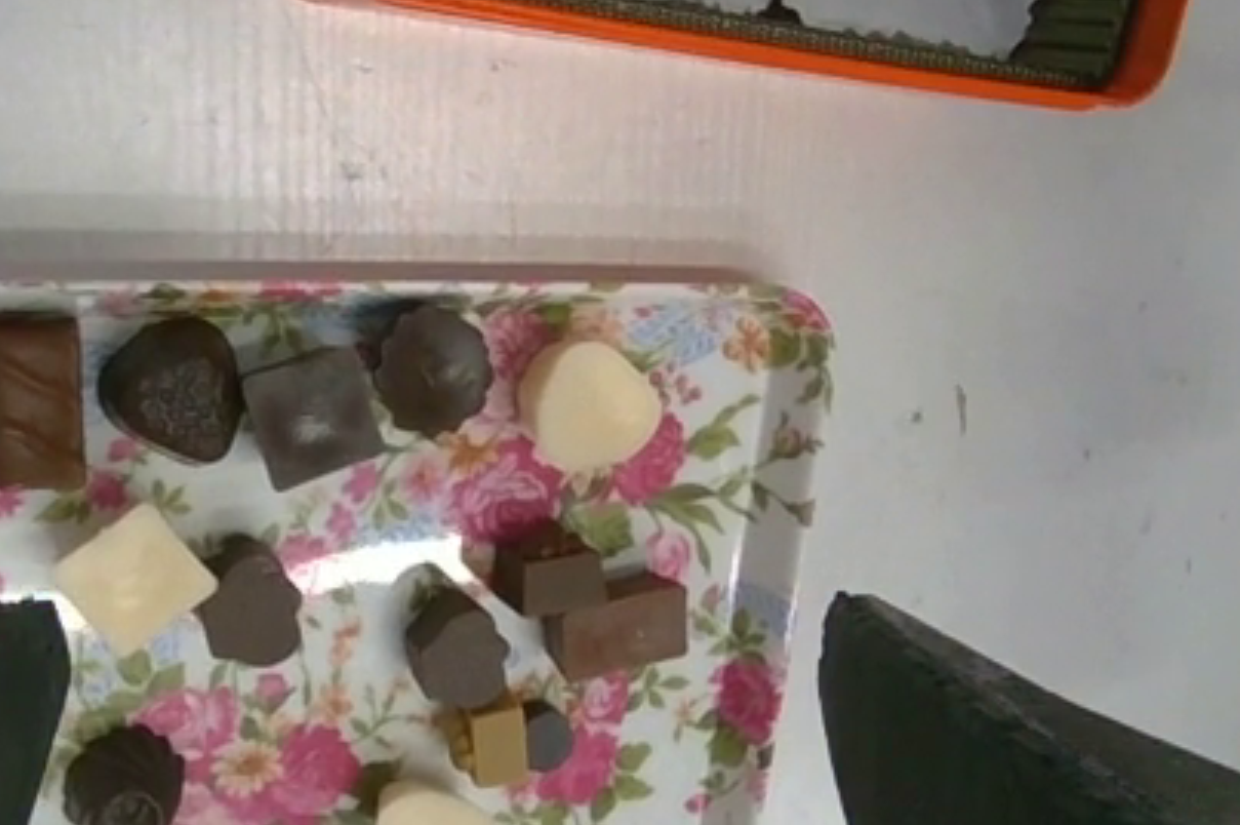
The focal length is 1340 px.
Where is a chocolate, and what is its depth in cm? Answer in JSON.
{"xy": [167, 377], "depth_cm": 28.3}
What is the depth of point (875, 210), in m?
0.360
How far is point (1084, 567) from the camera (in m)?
0.433
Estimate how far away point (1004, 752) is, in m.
0.101
